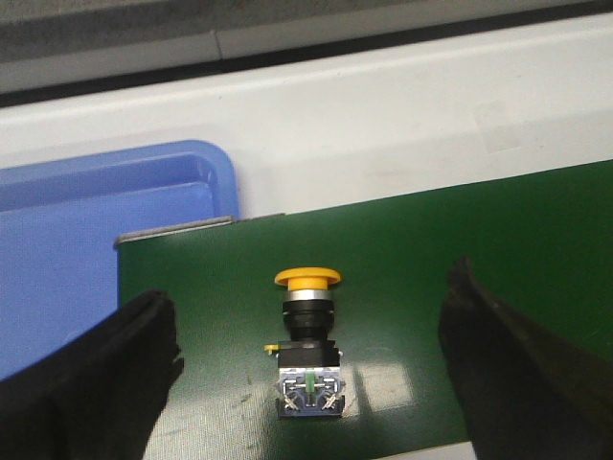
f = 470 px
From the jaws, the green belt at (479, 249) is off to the right as seen in the photo.
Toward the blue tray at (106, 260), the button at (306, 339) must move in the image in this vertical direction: up.
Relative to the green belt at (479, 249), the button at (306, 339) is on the left in the image.
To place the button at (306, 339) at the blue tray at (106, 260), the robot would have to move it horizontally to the left in the image.
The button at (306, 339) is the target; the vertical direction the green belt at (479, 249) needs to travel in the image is down.
